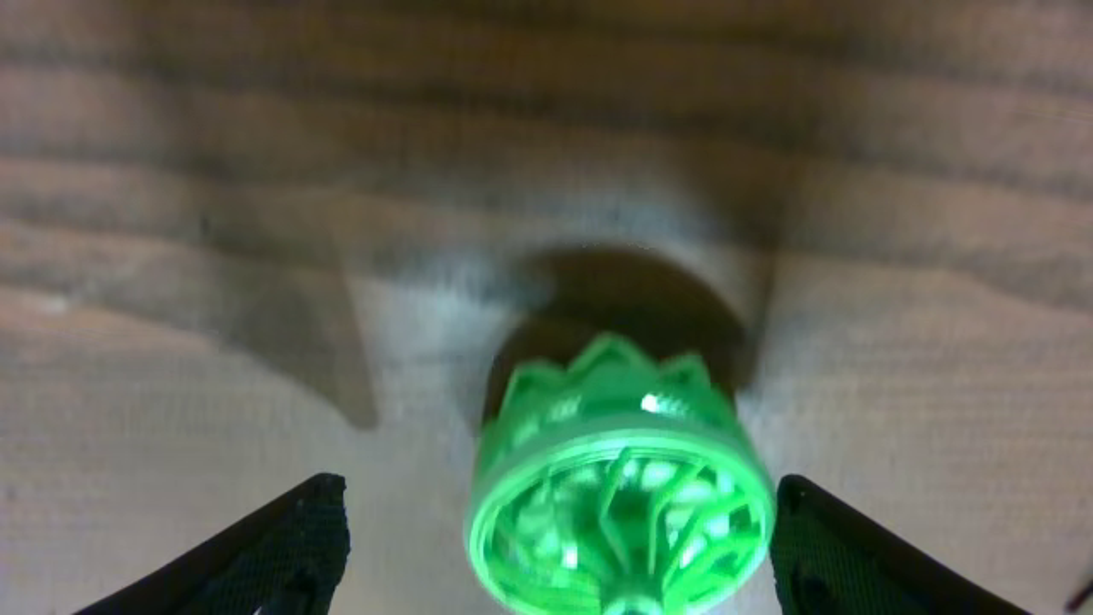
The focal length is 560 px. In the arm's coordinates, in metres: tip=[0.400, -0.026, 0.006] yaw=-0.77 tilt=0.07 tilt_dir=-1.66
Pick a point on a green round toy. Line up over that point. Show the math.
Green round toy: pixel (620, 515)
Spot straight below the gripper: (546, 505)
Error right in the picture ≈ 0.011 m
Error up in the picture ≈ 0.007 m
Picture right, in the arm's axes = (cos(yaw), sin(yaw)) = (cos(-0.77), sin(-0.77)) = (0.718, -0.696)
Picture up, in the arm's axes = (-sin(yaw), cos(yaw)) = (0.696, 0.718)
Move = error right × picture right + error up × picture up = 0.011 × (0.718, -0.696) + 0.007 × (0.696, 0.718) = (0.013, -0.003) m
Target = tip + move = (0.400, -0.026) + (0.013, -0.003) = (0.413, -0.029) m
Length of the move = √(0.013² + (-0.003)²) = 0.013 m
Lined up before moving (within 0.02 m)? 0.013 < 0.02, so yes
